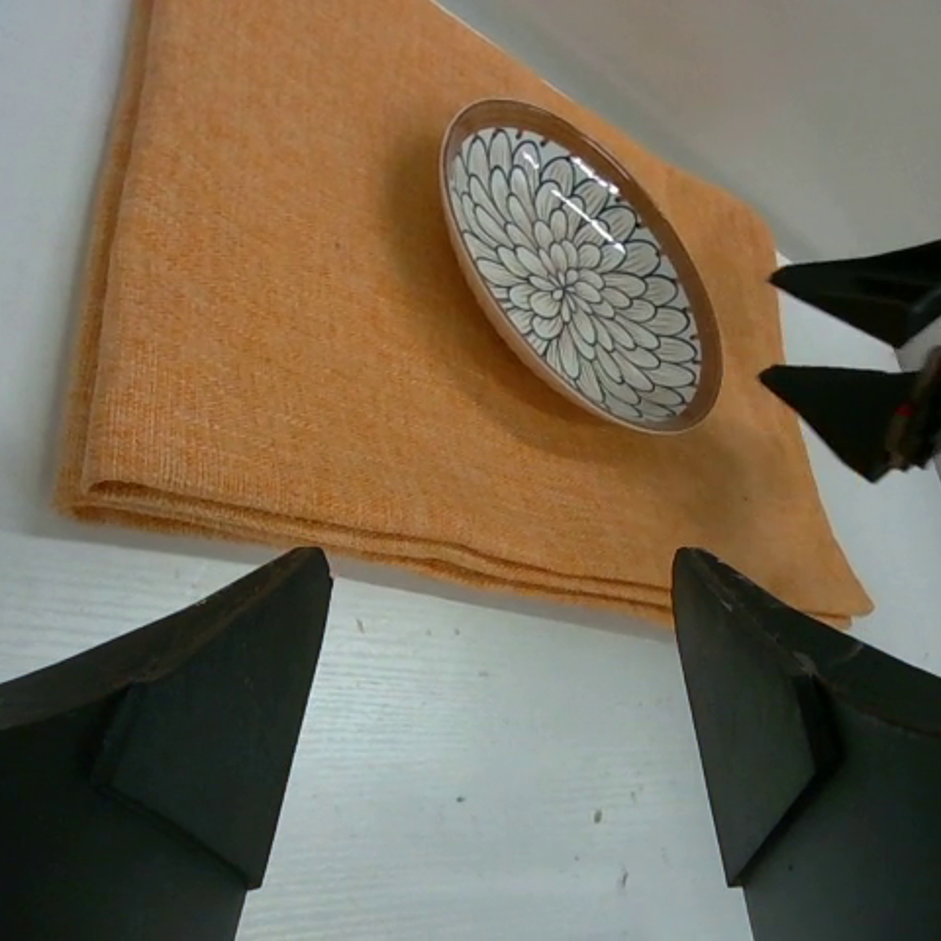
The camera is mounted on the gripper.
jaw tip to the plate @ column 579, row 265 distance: 33 cm
